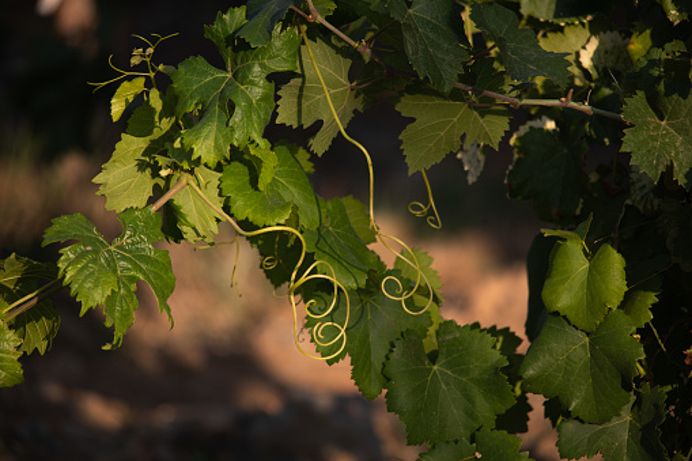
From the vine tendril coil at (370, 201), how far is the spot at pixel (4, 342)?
273 mm
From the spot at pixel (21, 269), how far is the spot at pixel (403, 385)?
282 mm
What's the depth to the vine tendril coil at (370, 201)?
740 mm
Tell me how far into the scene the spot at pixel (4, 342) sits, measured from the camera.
659 mm
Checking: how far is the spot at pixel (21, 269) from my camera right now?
678 mm
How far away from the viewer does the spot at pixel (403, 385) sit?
731 mm
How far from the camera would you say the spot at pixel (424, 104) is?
757 mm
